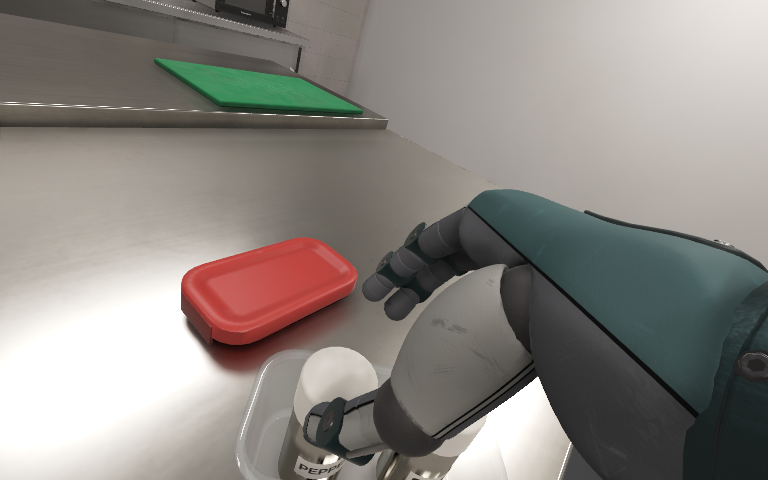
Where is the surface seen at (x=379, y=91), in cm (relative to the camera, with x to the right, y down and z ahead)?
(-4.5, -150.2, 363.3)

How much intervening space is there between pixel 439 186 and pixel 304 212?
1.274ft

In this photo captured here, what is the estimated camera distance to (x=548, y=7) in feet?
8.48

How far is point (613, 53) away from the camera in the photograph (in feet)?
7.94

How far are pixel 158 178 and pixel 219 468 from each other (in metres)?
0.41

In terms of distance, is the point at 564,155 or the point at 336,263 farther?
the point at 564,155

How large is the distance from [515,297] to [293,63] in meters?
2.80

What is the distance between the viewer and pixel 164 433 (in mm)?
237

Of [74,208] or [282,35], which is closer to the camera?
[74,208]

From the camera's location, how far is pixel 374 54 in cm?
357.0

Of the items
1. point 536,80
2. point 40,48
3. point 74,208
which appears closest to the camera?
point 74,208

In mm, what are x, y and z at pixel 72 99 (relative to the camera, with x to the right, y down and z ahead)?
(-485, -219, 560)

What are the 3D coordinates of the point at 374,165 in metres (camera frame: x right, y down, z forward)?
(-0.022, -0.169, 0.816)

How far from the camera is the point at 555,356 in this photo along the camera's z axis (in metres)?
0.07

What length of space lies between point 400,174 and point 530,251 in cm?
74.8

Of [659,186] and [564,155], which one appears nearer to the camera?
[659,186]

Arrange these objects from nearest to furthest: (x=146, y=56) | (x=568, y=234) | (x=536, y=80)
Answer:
(x=568, y=234), (x=146, y=56), (x=536, y=80)

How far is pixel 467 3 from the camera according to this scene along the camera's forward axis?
2920 mm

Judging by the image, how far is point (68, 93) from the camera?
0.57m

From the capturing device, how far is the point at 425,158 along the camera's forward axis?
0.99 meters

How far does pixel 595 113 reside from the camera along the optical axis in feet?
8.39

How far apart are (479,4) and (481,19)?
11.3 centimetres

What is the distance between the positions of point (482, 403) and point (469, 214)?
0.204 ft
